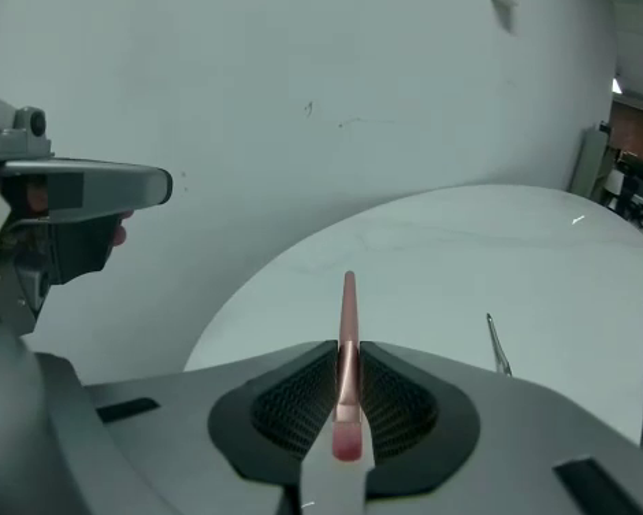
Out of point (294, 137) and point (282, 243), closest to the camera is point (294, 137).
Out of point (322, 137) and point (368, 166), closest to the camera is point (322, 137).
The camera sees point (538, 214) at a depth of 34 cm.
